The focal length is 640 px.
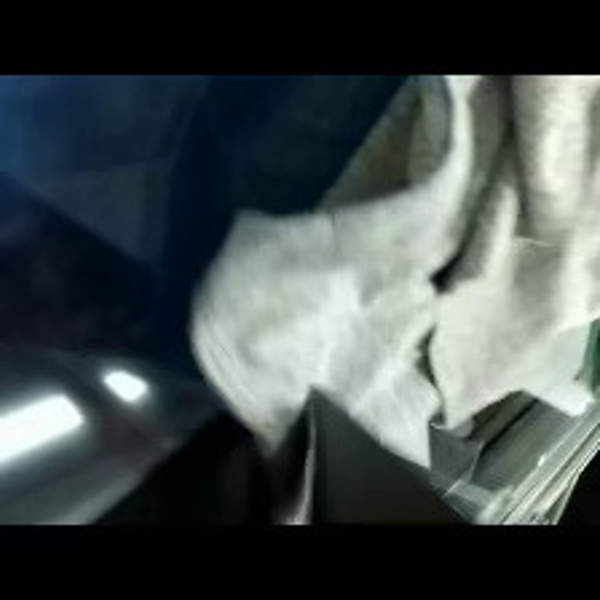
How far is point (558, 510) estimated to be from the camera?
26.18 inches

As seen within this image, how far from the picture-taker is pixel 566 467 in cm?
64.6

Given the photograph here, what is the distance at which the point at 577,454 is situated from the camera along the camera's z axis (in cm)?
66.2
